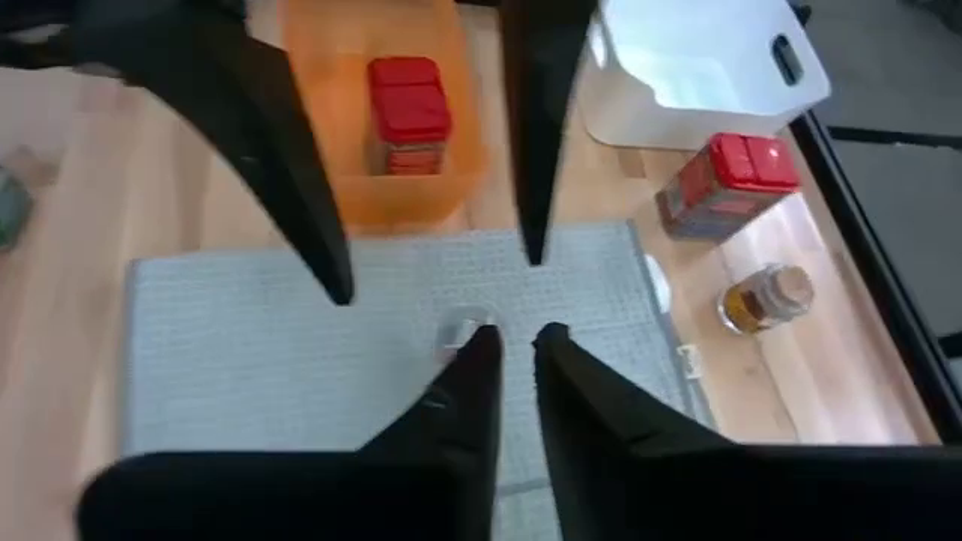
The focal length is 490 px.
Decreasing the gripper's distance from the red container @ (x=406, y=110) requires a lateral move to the left.
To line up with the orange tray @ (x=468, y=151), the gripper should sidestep left.
